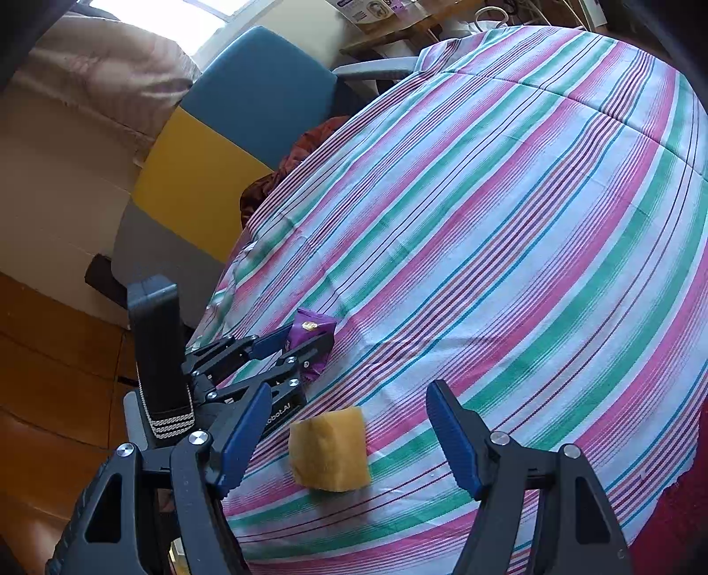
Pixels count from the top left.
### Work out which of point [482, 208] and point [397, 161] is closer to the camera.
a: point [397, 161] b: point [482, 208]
b

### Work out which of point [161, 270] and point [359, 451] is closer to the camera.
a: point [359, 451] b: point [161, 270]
a

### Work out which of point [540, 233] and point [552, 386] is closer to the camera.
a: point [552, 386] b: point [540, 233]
a

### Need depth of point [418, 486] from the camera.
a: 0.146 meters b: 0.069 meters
a

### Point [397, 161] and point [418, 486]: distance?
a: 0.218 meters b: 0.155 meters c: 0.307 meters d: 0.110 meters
c

